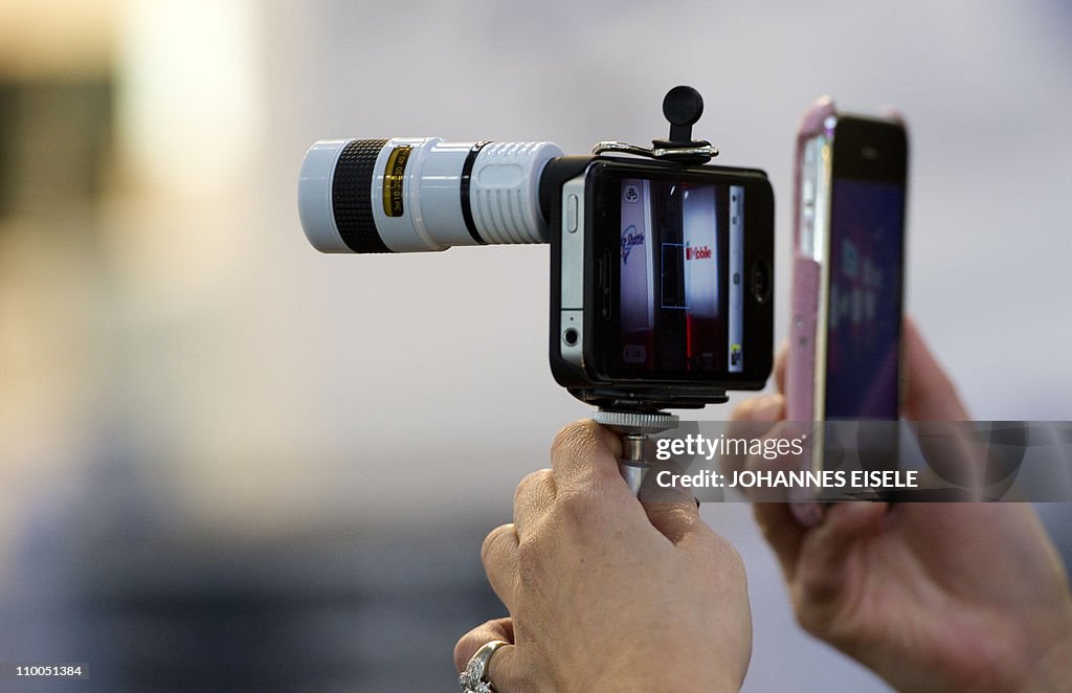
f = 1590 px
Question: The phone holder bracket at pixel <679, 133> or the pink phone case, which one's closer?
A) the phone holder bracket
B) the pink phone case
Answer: A) the phone holder bracket

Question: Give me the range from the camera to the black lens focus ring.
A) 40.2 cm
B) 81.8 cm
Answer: A) 40.2 cm

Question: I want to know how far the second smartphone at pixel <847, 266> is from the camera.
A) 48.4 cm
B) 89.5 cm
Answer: A) 48.4 cm

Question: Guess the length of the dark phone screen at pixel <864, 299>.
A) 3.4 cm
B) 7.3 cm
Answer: B) 7.3 cm

